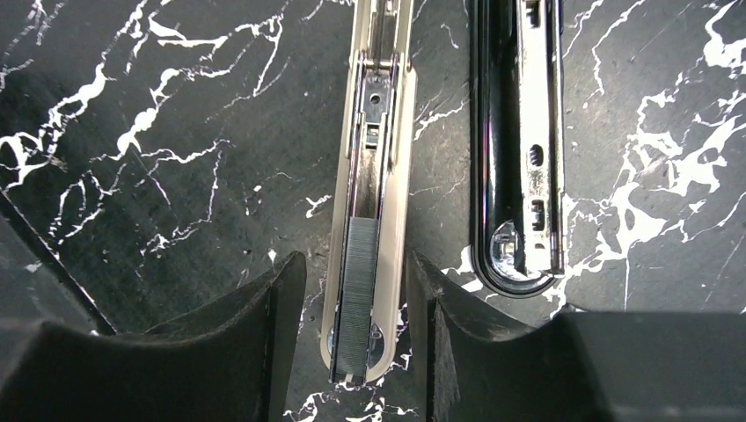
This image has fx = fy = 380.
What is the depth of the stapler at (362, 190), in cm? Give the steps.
Physical span ≈ 3.3 cm
Edge pixels: (336, 188), (408, 194)
Span in pixels = √((408 - 336)² + (194 - 188)²) = 72 px
Depth = focal length · physical span / span in pixels = 380 · 3.3 / 72 = 17.4 cm
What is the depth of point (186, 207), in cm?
19.7
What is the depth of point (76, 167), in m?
0.203
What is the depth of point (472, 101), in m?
0.178
